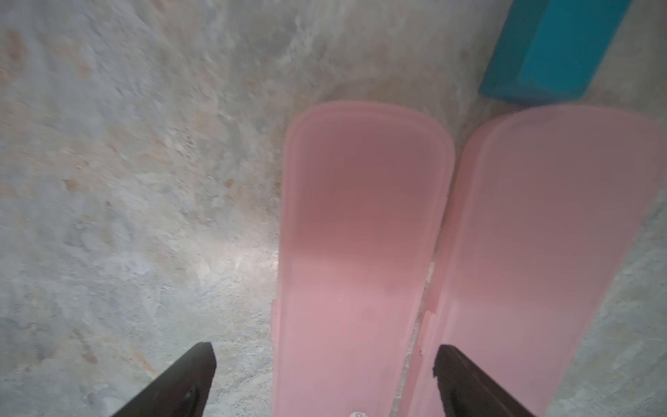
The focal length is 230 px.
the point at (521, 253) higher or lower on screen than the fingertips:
higher
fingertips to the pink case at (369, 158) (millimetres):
84
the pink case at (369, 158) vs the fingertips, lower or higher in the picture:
higher
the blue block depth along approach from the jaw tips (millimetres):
33
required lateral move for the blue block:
right
